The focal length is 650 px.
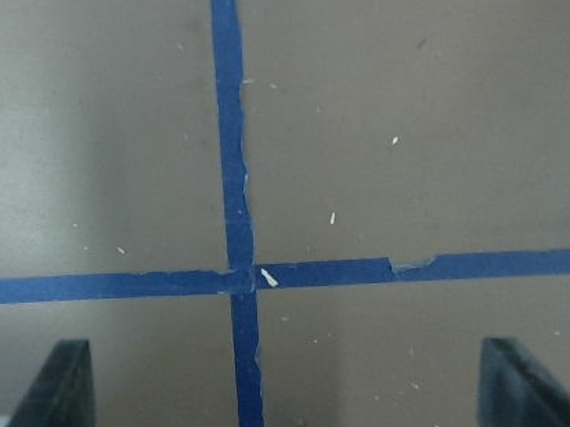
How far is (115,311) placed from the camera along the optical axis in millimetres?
241

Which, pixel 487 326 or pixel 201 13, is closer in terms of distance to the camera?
pixel 201 13

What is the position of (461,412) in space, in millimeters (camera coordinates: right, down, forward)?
(68, 77, 258)

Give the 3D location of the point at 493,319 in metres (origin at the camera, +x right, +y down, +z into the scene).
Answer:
(0.077, 0.039, 0.248)

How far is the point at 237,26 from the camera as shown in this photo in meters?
0.22

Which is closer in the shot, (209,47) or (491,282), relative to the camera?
(209,47)

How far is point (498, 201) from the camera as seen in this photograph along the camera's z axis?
23.6 cm

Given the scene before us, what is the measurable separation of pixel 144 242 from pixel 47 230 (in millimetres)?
36

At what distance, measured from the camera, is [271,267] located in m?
0.24

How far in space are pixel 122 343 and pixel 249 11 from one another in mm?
131

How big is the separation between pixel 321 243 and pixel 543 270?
81 mm

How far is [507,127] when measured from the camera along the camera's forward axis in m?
0.23

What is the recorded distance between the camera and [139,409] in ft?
0.83

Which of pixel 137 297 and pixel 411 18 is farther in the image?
pixel 137 297

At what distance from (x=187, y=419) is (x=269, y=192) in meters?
0.10

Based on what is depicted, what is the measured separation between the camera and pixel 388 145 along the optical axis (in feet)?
0.75

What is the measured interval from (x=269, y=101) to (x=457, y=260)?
0.09 metres

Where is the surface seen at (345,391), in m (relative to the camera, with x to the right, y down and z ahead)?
(0.023, 0.068, 0.254)

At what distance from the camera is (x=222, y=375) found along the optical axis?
0.820ft

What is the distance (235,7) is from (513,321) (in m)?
0.15

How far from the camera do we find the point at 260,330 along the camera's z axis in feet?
0.81
